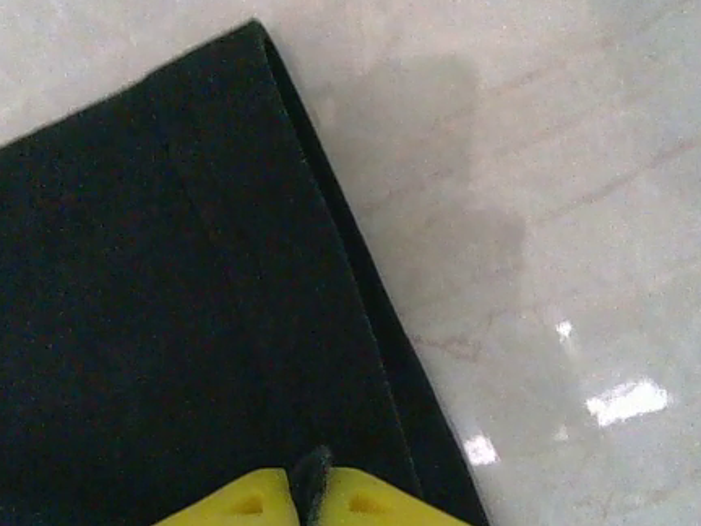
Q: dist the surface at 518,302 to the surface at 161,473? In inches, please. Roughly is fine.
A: around 3 in
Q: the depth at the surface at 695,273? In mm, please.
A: around 131 mm
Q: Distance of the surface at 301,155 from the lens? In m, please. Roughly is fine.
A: around 0.13 m
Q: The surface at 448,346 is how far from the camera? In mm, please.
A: around 137 mm
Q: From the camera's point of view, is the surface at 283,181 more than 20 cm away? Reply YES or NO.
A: NO
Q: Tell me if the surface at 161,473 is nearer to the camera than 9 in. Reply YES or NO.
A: YES
